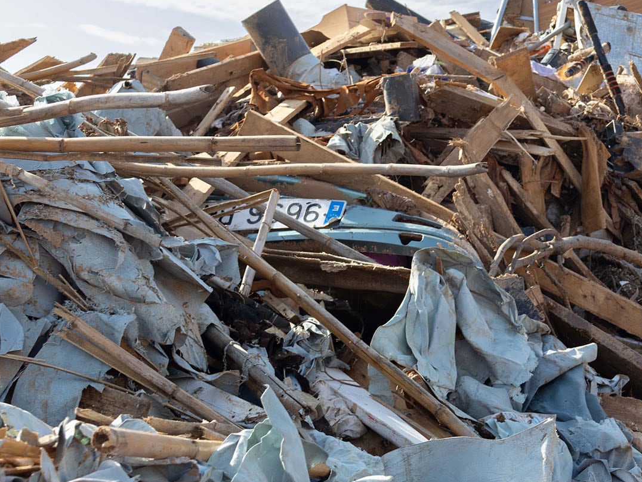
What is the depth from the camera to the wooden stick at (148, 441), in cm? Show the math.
Edge pixels: (92, 438), (210, 454)
Real size across the view ~ 33.5 cm
Size in pixels = sqrt((210 - 92)**2 + (454 - 438)**2) = 119 px
Focal length ~ 830 px
Depth = focal length * real size / size in pixels = 830 * 33.5 / 119 = 233.7 cm
